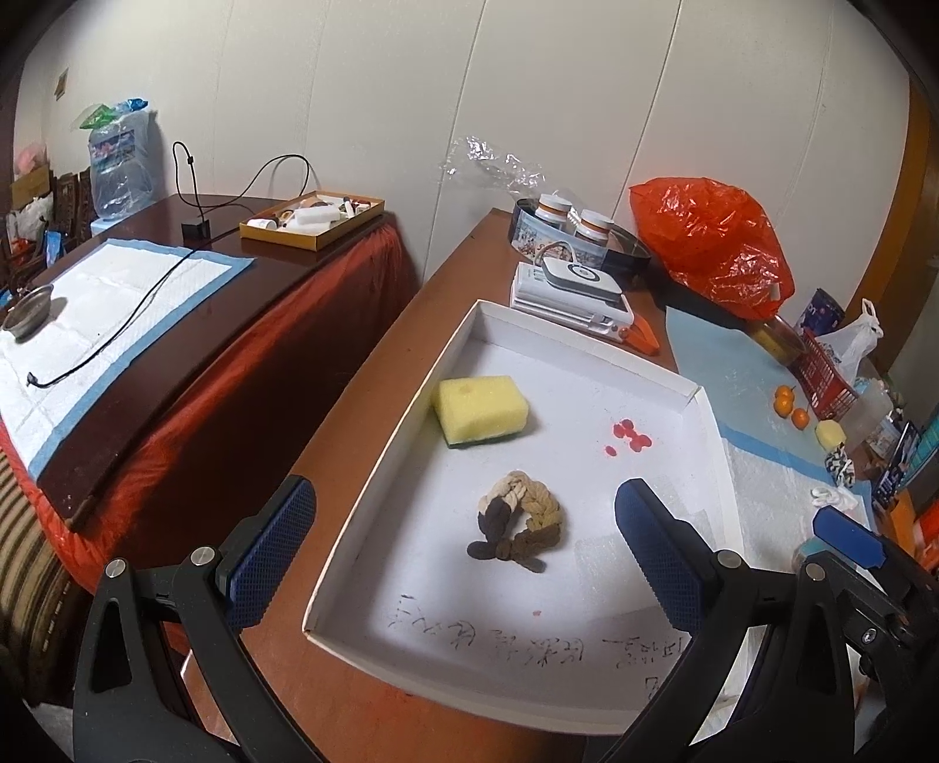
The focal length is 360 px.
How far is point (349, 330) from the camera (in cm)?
66.2
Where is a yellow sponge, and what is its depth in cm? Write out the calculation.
Pixel: (480, 408)
Edge pixels: (436, 414), (527, 402)
Span in the image = √((527 − 436)² + (414 − 402)²) = 92 px
Real span ≈ 6.6 cm
Distance = focal length × real span / span in the image = 360 × 6.6 / 92 = 25.8 cm
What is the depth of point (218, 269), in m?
0.49
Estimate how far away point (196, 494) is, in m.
0.32
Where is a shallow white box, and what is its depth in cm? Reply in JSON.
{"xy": [405, 422], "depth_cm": 21.5}
